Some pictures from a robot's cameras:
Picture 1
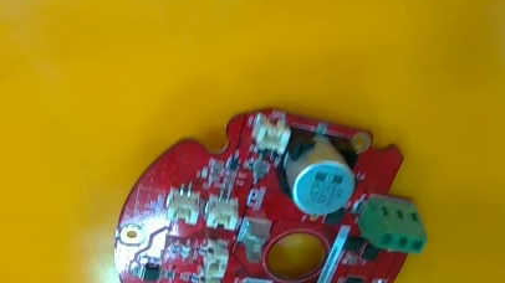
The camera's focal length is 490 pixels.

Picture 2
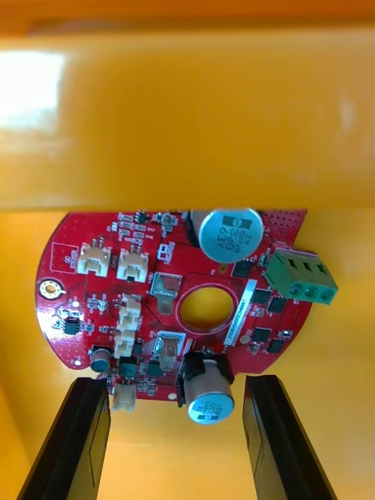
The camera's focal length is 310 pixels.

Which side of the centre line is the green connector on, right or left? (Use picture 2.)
right
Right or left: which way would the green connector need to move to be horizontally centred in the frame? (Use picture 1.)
left
